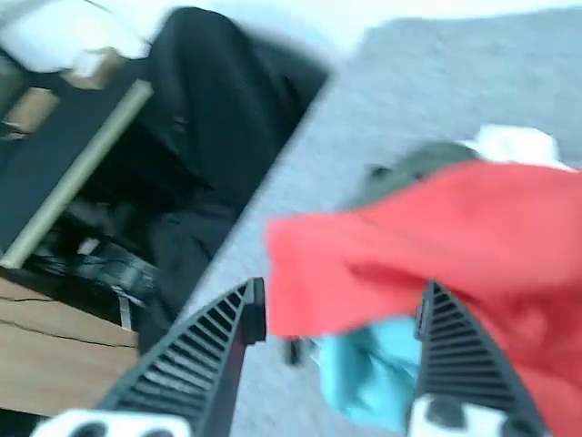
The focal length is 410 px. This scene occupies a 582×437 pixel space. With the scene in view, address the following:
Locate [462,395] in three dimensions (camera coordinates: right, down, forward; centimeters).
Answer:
(3.5, 3.6, 8.2)

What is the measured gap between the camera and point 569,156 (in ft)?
1.101

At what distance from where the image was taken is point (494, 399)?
0.080 metres

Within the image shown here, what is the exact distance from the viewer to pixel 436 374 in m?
0.089

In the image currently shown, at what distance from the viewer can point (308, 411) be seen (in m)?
0.312

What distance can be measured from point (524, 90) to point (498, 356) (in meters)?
0.366

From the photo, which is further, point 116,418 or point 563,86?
point 563,86

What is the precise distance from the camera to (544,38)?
39.2cm

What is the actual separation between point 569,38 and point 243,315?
17.06 inches

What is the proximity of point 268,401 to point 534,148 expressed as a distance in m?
0.293

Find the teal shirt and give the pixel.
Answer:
(373, 363)

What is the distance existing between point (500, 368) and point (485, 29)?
1.417 ft

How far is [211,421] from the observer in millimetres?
82

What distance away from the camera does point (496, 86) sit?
0.390 metres

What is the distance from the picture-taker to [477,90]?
1.296 feet

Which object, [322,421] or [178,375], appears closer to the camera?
[178,375]

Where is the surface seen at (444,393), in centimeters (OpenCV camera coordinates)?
(3.2, 3.6, 8.4)

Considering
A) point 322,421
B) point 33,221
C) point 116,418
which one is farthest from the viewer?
point 33,221
